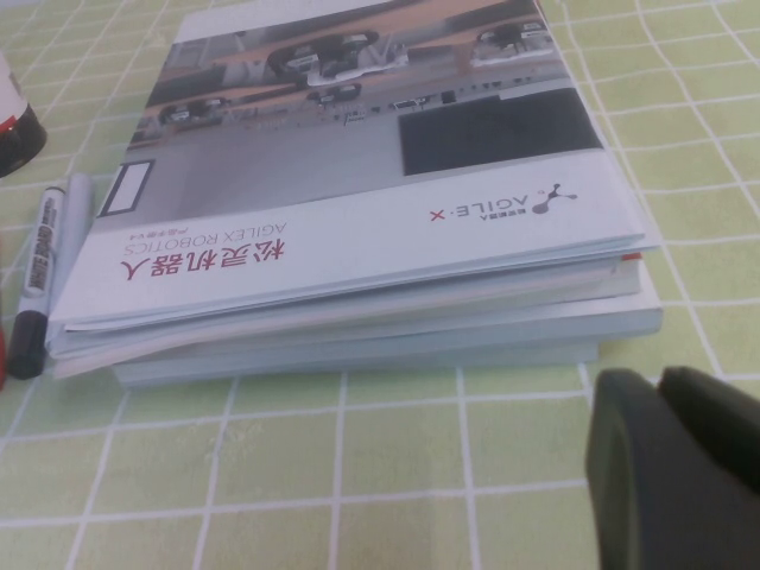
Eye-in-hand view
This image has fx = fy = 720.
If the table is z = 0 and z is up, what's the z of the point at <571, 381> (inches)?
It's 0.0 in up.
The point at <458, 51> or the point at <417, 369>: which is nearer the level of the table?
It's the point at <417, 369>.
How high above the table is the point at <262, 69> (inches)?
Its height is 2.4 in.
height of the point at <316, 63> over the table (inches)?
It's 2.4 in up.
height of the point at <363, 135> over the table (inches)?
Its height is 2.4 in.
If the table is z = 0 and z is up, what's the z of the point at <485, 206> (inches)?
It's 2.4 in up.
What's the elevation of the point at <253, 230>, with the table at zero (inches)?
It's 2.4 in up.
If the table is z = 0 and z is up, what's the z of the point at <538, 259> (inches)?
It's 2.3 in up.
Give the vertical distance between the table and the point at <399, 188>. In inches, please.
It's 2.4 in up.
